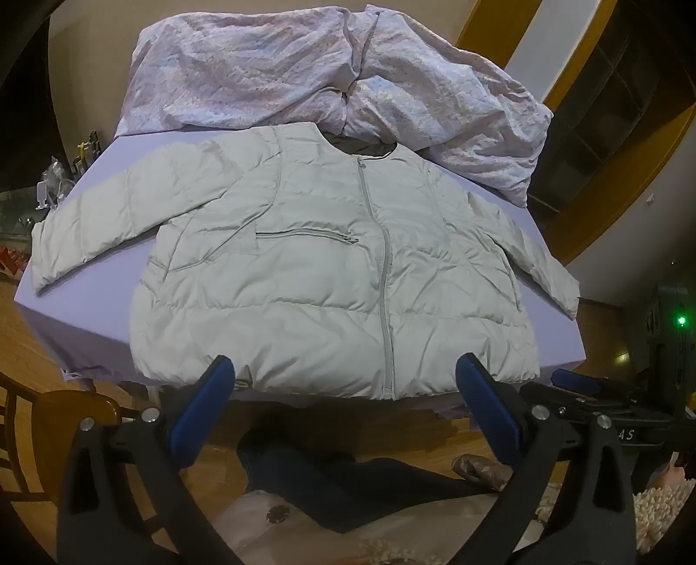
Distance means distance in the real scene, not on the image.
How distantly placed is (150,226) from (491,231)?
57.8 centimetres

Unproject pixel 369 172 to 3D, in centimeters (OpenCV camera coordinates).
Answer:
(4.6, -21.5, 47.7)

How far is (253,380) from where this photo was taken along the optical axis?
201mm

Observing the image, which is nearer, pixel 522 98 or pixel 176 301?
pixel 176 301

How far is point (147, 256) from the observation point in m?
0.285

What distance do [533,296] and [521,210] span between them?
35.8 cm

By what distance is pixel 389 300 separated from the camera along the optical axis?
30.9cm

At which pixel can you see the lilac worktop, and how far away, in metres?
(557,343), 0.397 metres

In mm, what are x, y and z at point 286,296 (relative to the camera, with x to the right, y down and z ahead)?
(-60, 12, 264)

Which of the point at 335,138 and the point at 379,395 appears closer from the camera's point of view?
the point at 379,395

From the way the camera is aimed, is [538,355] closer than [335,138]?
Yes

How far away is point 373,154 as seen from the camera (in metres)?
0.516

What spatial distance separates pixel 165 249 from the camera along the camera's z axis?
26.8cm

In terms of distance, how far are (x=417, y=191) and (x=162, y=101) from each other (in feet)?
2.015

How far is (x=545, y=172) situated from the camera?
43.03 inches

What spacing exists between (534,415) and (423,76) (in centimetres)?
64.9

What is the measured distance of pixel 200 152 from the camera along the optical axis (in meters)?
0.356

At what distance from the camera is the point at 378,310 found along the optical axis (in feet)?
0.970
